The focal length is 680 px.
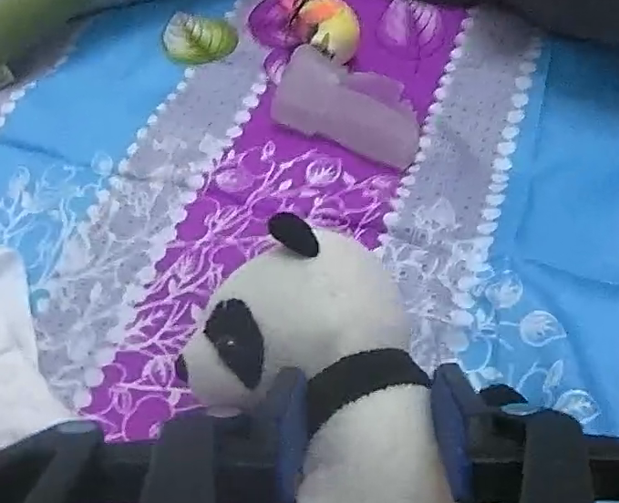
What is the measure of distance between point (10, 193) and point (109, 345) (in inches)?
3.83

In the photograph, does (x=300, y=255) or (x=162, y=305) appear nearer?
(x=300, y=255)

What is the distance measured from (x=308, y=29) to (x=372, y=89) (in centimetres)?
5.2

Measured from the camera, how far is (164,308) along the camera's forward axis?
0.243 meters

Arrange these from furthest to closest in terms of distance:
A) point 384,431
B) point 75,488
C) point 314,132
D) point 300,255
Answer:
1. point 314,132
2. point 300,255
3. point 384,431
4. point 75,488

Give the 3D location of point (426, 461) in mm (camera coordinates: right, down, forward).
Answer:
(21, 39, 121)

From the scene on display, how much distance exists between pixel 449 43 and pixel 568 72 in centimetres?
6.1

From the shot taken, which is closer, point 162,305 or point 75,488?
point 75,488

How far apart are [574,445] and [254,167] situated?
21.3 cm

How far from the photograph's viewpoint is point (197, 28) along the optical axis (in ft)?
1.105

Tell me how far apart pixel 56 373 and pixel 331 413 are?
0.460ft

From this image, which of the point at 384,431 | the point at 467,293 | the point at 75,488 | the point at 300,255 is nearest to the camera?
the point at 75,488

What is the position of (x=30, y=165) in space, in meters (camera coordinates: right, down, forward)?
(-0.128, -0.038, 0.291)

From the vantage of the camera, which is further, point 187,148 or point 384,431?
point 187,148

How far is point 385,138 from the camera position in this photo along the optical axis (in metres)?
0.275

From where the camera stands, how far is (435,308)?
8.95 inches

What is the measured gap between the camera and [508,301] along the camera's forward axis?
224 mm

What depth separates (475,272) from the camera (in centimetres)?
23.6

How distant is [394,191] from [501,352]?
0.087m

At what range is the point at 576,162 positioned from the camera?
274 mm

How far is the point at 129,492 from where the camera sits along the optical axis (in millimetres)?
89

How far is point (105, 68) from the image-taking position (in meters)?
0.329

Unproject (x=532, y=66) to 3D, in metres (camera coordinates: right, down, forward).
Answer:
(0.107, -0.089, 0.307)
